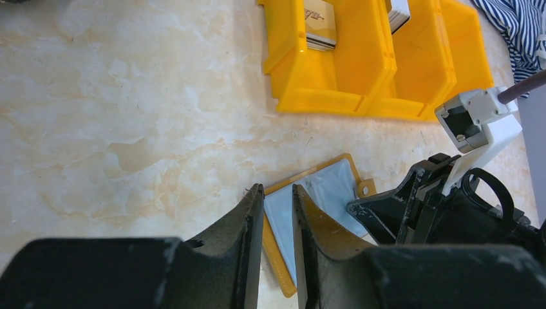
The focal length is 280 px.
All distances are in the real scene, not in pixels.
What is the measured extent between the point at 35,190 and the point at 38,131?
4.5cm

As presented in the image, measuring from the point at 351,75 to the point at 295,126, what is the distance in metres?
0.098

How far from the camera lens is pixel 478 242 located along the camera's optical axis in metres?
0.204

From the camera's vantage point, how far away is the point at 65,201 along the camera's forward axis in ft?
0.690

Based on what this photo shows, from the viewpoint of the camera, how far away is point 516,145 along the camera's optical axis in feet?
1.981

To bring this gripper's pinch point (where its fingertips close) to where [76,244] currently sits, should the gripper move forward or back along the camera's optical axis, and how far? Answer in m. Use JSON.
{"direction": "back", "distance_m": 0.115}

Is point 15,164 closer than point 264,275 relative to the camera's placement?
Yes

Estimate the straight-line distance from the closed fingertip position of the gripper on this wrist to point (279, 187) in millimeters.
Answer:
153

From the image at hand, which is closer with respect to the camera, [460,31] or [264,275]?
[264,275]

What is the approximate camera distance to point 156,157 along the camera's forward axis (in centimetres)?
24.8

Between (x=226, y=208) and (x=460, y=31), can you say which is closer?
(x=226, y=208)

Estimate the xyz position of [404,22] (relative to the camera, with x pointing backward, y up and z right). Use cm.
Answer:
(-34.2, 16.4, 15.7)

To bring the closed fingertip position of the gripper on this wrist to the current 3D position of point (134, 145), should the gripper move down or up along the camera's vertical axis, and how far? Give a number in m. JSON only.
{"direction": "up", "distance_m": 0.027}

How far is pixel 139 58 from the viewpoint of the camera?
0.840ft

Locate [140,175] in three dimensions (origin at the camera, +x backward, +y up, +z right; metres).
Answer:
(-0.238, -0.018, -0.118)

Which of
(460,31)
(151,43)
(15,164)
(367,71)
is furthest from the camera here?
(460,31)

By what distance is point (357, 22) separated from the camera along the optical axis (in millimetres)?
336

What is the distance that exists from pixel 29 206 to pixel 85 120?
2.94 inches

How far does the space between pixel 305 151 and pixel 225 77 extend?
122mm

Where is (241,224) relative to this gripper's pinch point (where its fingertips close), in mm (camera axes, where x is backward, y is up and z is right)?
(56, -4, -12)

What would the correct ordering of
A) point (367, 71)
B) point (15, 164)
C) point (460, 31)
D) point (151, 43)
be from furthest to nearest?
point (460, 31)
point (367, 71)
point (151, 43)
point (15, 164)

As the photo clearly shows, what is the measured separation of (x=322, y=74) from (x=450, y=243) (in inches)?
9.39

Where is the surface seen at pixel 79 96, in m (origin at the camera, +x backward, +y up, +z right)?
(-0.227, 0.048, -0.164)

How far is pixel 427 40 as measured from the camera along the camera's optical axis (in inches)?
15.16

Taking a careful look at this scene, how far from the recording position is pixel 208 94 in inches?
11.11

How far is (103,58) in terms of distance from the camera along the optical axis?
0.241 meters

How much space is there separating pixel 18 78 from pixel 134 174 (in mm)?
109
